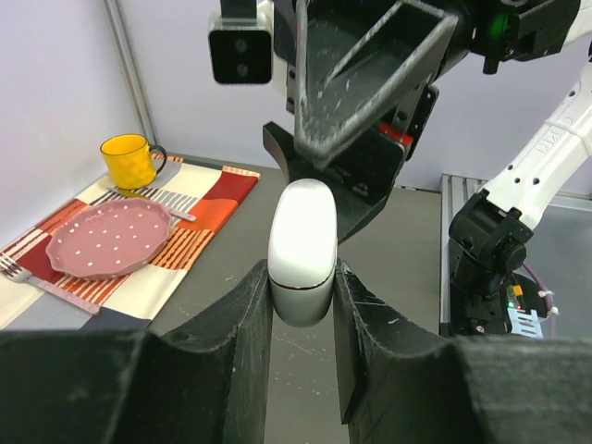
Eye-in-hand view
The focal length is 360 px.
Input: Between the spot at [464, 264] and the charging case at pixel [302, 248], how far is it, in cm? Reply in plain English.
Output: A straight line from the charging case at pixel [302, 248] to the spot at [464, 264] would be 44.2 centimetres long.
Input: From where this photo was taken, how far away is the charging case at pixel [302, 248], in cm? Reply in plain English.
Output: The charging case at pixel [302, 248] is at a depth of 11.3 centimetres.
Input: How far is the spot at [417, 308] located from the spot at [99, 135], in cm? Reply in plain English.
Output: The straight-line distance between the spot at [417, 308] and the spot at [99, 135] is 74.6 centimetres.
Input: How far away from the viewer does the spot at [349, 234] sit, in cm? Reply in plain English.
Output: Looking through the camera, the spot at [349, 234] is about 20.5 centimetres away.
